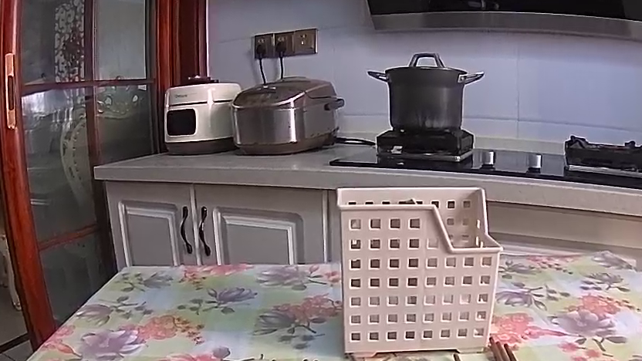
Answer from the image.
Is the white basket's width under 20 cm? -> yes
ok so the white basket and the dark pot, which one is further away from the camera in this shot -> the dark pot
What is the true 3D distance from the white basket at <420, 257> to the dark pot at <424, 96> (cm)? -> approximately 78 cm
